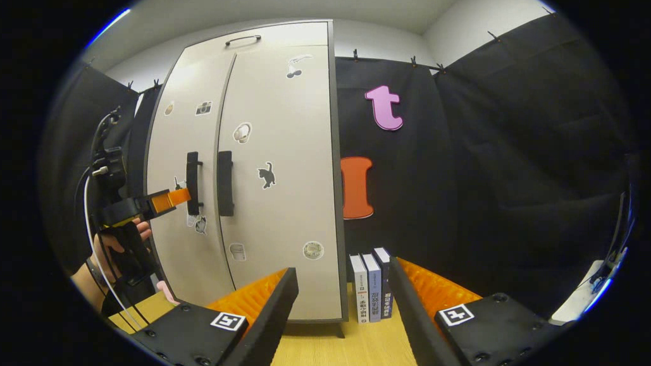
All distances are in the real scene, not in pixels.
The spot at pixel (x=282, y=120) and the spot at pixel (x=375, y=95) sit about 0.77 metres from each other.
Going straight from the spot at pixel (x=364, y=81) to the spot at pixel (x=450, y=117) covers 0.56 metres.
The actual distance between the spot at pixel (x=209, y=79) and the spot at pixel (x=380, y=211) is close to 0.93 metres.
From where the picture was taken, the spot at pixel (x=282, y=120) is about 0.42 metres away.
